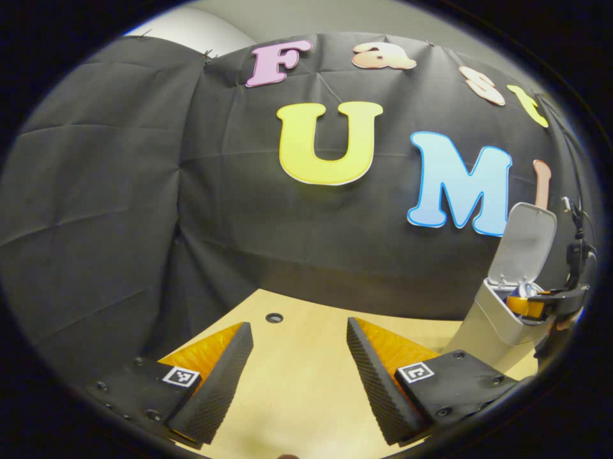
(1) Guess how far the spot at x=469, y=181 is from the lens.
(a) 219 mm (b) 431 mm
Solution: b
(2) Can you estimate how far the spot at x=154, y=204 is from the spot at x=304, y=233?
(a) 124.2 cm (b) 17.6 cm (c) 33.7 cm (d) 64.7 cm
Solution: d
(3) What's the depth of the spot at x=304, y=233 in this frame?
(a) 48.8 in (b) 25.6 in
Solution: b
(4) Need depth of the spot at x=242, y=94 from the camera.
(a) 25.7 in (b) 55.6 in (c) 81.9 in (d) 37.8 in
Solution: a
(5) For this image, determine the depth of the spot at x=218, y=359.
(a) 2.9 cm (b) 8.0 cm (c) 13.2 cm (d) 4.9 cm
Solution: b
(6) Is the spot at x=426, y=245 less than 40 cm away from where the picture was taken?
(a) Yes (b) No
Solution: b
